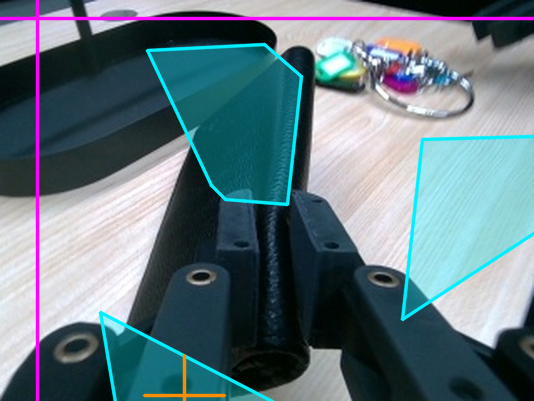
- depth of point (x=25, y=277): 17.6 cm
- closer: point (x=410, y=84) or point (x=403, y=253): point (x=403, y=253)
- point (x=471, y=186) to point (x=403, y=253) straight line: 8.1 cm
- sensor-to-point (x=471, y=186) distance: 24.3 cm
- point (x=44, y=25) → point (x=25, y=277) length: 40.3 cm
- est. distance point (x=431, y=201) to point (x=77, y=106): 28.1 cm
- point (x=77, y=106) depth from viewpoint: 29.4 cm
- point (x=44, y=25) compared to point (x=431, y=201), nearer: point (x=431, y=201)
